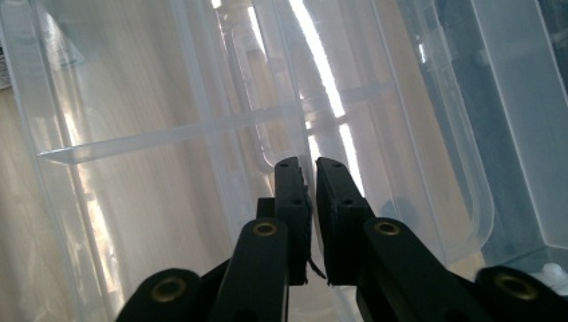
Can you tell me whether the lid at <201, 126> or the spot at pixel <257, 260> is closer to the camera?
the spot at pixel <257, 260>
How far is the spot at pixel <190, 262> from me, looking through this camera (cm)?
23.0 centimetres
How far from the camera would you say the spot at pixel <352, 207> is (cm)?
8.0 centimetres
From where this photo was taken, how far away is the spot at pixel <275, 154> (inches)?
9.5 inches
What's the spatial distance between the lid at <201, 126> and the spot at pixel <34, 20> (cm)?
14.8 centimetres
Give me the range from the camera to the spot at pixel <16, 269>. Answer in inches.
8.2 inches
